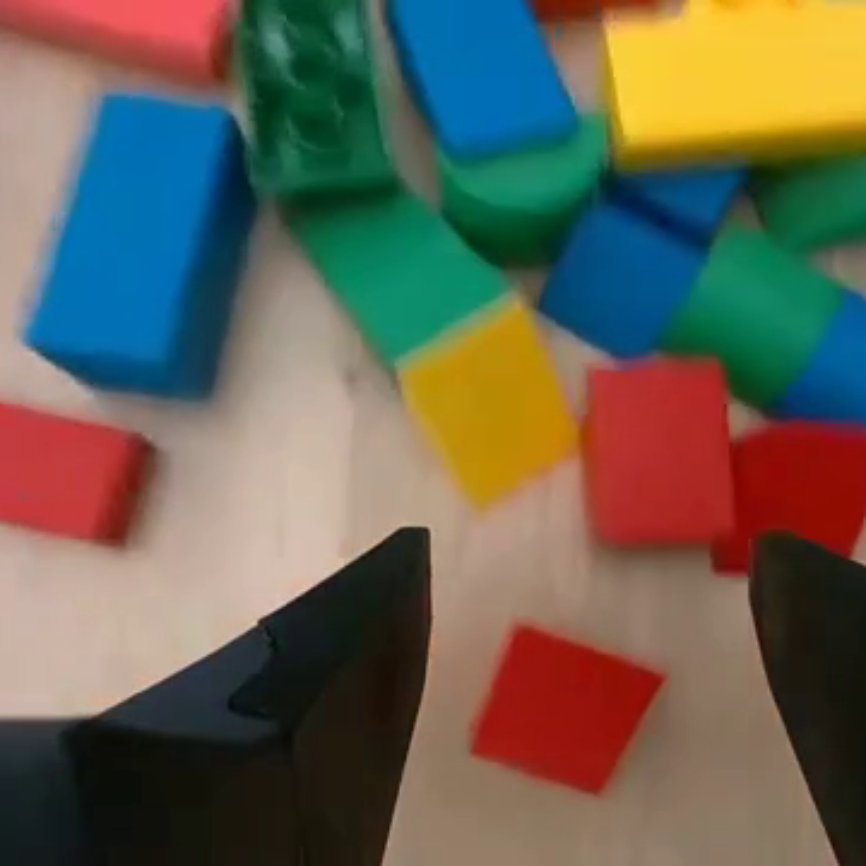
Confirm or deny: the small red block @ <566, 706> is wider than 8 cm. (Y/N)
N.
